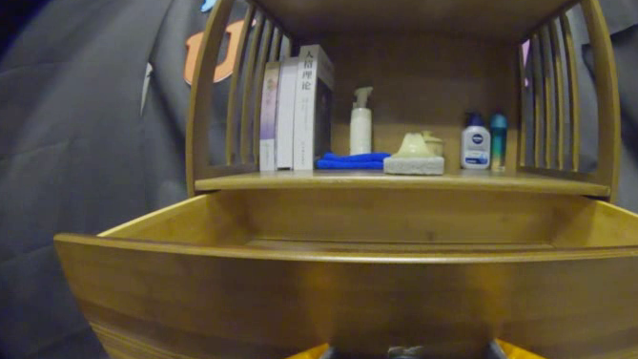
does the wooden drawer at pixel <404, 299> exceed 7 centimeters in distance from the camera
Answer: Yep.
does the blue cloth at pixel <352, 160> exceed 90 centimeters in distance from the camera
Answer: Nope.
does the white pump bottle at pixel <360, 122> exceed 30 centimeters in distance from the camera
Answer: Yep.
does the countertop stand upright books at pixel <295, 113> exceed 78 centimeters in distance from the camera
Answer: Nope.
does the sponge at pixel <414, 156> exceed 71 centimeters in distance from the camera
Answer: Nope.
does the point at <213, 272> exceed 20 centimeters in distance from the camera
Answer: Nope.
